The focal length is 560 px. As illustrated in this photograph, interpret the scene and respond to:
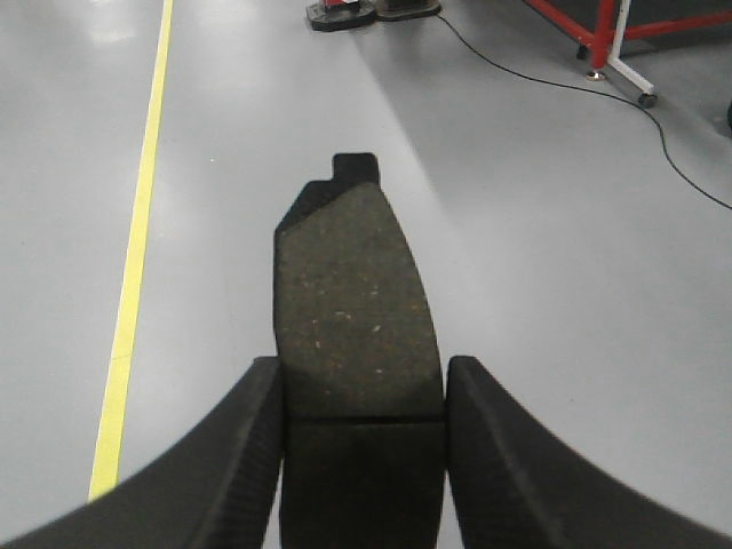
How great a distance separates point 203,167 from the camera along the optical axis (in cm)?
211.8

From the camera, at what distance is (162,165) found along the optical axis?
2.158 metres

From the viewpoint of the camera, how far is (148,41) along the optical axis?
314.7 centimetres

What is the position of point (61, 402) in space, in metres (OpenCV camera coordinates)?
(-0.727, 0.347, 1.367)

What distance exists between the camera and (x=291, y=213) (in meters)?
0.144

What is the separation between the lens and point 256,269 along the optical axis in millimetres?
1661

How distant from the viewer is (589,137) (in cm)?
205.7

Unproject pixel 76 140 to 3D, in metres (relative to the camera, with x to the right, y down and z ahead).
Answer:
(-1.196, -0.488, 2.362)

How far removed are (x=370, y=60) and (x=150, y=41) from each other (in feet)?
4.261

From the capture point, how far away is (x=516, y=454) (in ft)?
0.278

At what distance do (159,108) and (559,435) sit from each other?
215.8cm

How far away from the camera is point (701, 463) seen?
3.693 ft

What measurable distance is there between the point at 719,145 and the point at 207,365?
5.914ft

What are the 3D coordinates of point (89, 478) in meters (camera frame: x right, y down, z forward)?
(-0.583, 0.470, 1.211)

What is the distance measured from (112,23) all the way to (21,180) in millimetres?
1707

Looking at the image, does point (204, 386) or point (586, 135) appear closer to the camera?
point (204, 386)

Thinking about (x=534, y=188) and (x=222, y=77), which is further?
(x=222, y=77)

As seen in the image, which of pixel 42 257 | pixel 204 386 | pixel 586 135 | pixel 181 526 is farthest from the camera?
pixel 586 135

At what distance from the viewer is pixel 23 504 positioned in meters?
1.176

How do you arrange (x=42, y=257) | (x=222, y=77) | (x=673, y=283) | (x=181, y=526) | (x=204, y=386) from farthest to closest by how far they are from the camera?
(x=222, y=77)
(x=42, y=257)
(x=673, y=283)
(x=204, y=386)
(x=181, y=526)

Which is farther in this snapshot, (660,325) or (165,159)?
(165,159)

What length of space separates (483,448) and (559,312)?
1.443 m

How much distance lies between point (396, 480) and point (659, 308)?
151.3cm
